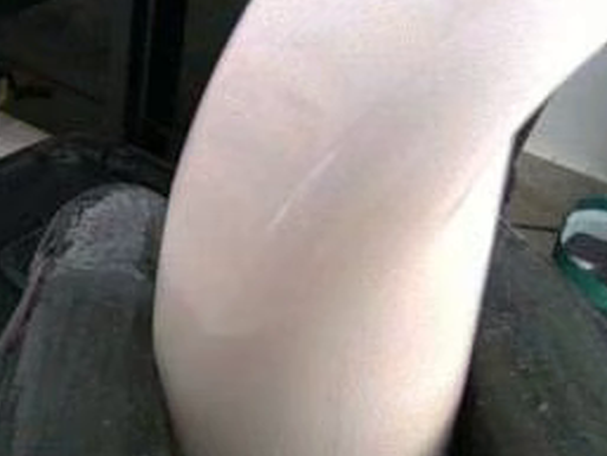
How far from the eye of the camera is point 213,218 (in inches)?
2.38

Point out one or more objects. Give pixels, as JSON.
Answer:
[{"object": "dustpan handle", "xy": [369, 206]}]

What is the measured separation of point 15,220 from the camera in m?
0.839

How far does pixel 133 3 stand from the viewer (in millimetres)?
1058

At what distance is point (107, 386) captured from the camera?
0.061 meters

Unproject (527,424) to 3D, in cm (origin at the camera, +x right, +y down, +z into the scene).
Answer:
(1.4, 1.2, 6.4)

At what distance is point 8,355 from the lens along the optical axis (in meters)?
0.066

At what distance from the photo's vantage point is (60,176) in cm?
91.5

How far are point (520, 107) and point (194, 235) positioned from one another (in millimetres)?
22

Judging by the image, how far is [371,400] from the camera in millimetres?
62

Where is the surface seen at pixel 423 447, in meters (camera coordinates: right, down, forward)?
(0.008, 0.015, 0.067)

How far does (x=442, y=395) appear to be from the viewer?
66 mm
